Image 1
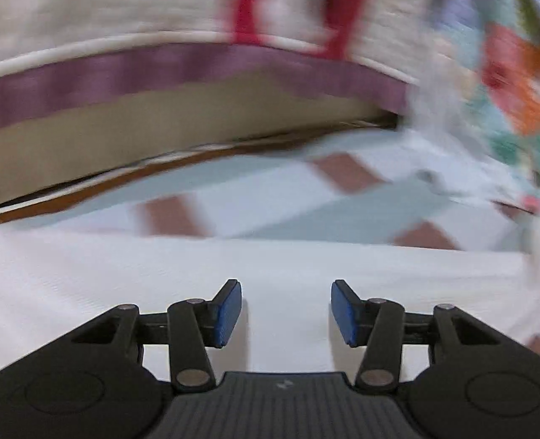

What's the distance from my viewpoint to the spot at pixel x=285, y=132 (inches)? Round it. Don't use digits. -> sixteen inches
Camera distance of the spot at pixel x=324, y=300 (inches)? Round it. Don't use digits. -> nine inches
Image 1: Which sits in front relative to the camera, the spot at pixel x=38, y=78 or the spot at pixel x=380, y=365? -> the spot at pixel x=380, y=365
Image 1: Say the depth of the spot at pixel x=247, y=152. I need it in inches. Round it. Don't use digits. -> fourteen inches
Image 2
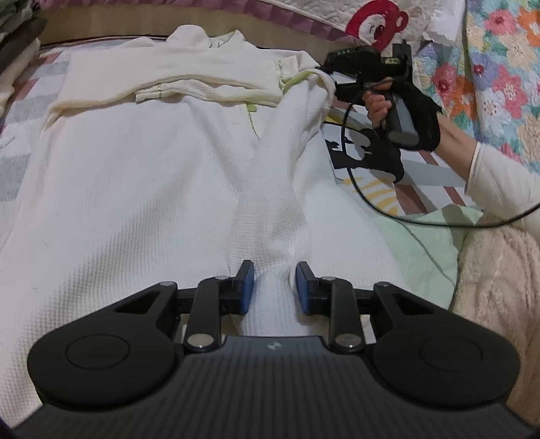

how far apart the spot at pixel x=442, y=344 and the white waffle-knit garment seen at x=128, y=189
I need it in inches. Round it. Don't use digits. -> nine inches
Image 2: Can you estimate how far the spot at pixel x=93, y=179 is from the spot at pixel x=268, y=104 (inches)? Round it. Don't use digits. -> ten inches
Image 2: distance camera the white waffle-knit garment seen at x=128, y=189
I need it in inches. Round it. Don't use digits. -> seven inches
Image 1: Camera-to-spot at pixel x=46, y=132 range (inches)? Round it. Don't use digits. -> nine inches
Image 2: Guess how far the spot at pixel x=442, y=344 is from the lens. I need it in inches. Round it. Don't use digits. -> two inches
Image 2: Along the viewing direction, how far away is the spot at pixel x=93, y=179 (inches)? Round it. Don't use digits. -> seven inches
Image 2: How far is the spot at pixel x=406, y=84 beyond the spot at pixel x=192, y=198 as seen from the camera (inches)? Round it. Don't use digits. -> four inches
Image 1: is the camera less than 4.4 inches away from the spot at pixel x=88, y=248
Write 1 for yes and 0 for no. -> 0
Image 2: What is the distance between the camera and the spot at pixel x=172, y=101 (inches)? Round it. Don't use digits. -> eleven inches
